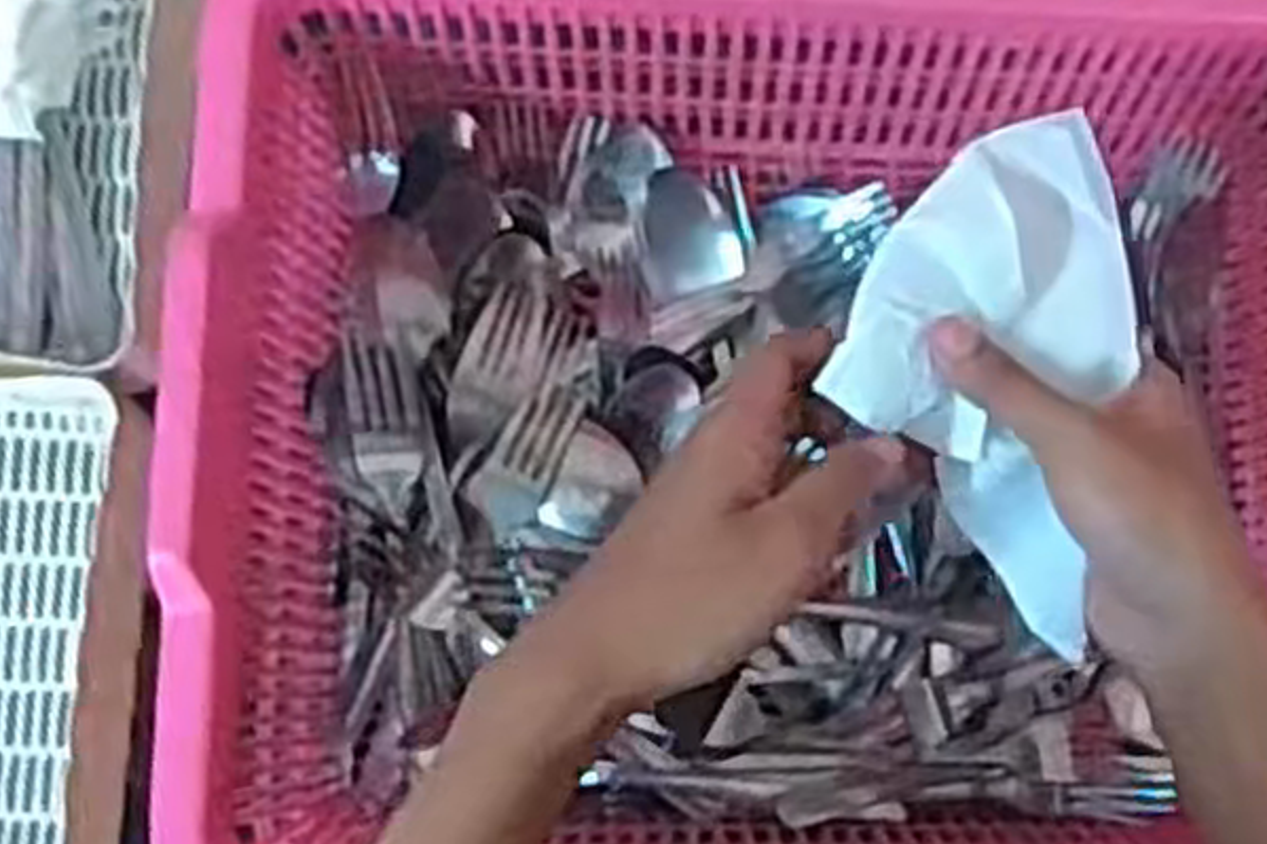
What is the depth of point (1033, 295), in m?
0.453
